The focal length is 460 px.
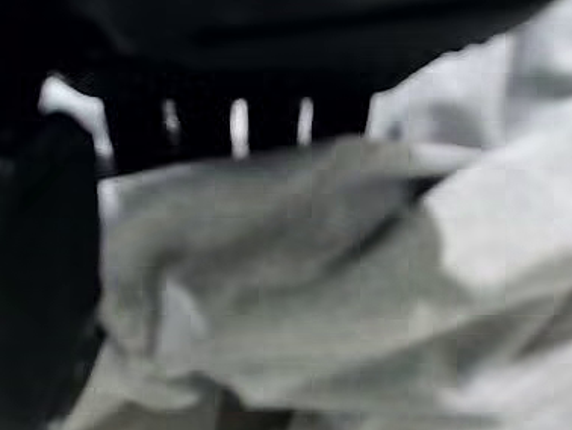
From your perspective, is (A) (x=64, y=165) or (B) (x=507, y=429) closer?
(A) (x=64, y=165)

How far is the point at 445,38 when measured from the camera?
6.3 centimetres

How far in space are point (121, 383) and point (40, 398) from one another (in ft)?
0.099

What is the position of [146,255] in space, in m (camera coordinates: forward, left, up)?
(0.084, 0.026, -0.008)

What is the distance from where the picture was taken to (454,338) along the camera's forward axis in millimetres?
106

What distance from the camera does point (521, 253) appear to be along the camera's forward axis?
10.5cm

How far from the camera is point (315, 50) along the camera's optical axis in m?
0.063

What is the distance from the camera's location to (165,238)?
85 millimetres

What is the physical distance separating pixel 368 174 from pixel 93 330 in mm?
62

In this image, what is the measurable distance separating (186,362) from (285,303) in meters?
0.023

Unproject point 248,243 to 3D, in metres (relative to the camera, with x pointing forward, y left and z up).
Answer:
(0.093, 0.008, -0.006)

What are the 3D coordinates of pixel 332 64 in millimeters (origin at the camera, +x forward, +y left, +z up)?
(67, -7, 22)

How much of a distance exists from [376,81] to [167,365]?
0.066m

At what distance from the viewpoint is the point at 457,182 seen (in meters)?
0.109

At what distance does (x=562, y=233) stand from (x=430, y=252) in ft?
0.110

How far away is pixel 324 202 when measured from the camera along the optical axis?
0.096 m

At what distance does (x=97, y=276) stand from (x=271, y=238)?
0.036m

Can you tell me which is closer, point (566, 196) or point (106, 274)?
point (106, 274)

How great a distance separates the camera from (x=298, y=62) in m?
0.066

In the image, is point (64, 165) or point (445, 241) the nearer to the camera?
point (64, 165)

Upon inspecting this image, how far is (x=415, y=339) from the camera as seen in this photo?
0.330 feet
